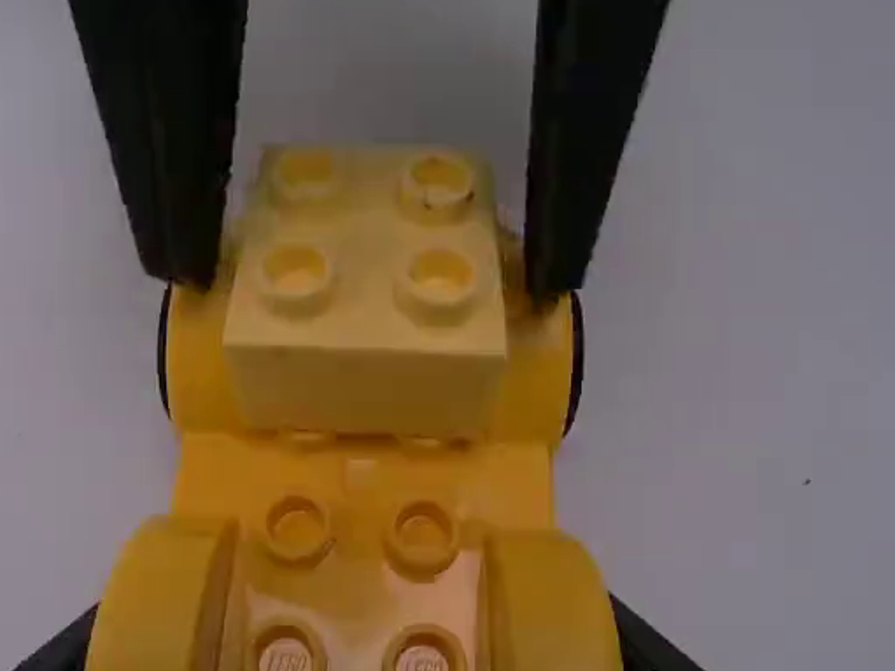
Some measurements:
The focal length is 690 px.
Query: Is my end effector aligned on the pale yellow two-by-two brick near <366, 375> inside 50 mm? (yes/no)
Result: yes
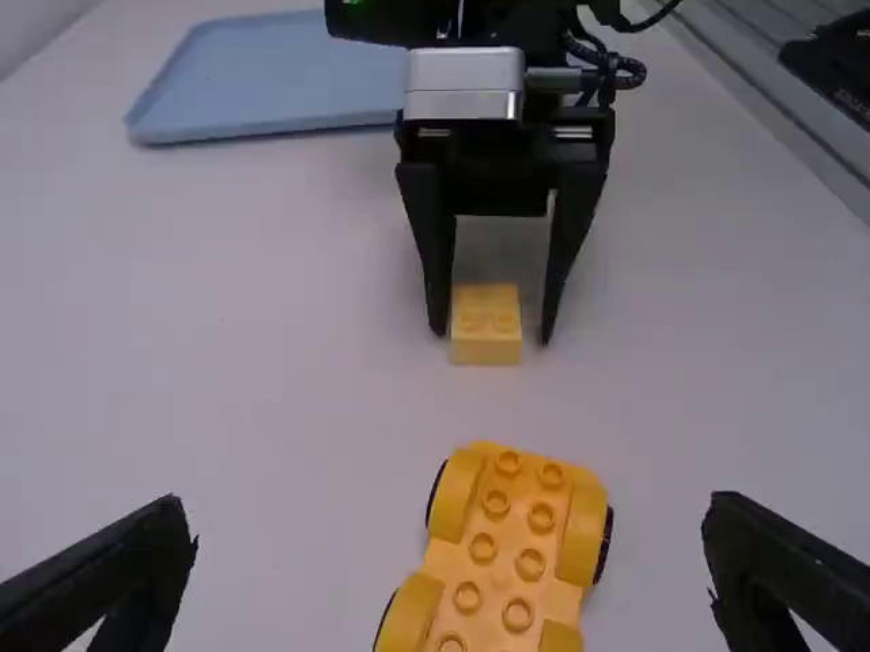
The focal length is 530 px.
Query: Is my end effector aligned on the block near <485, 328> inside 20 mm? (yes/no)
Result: no
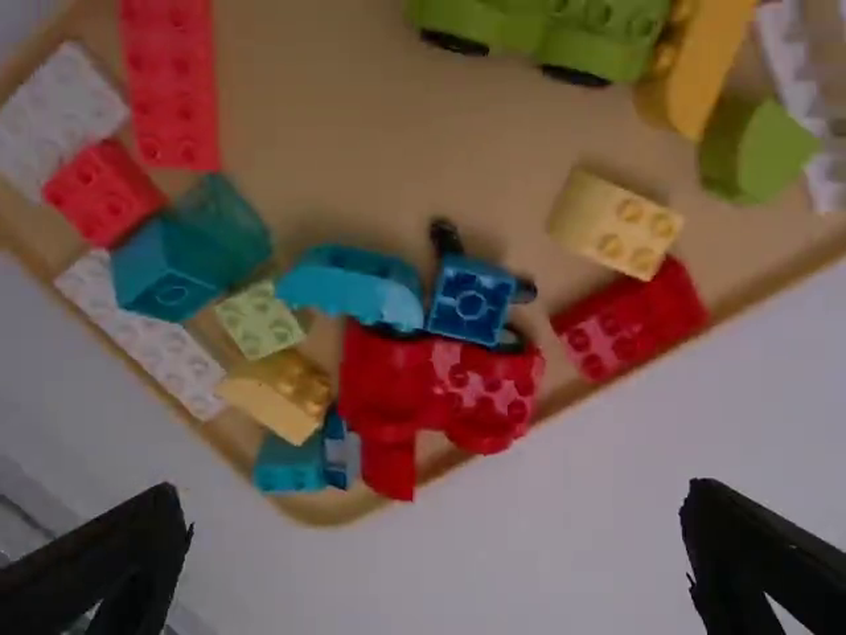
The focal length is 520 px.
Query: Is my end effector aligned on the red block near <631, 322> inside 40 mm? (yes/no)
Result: no
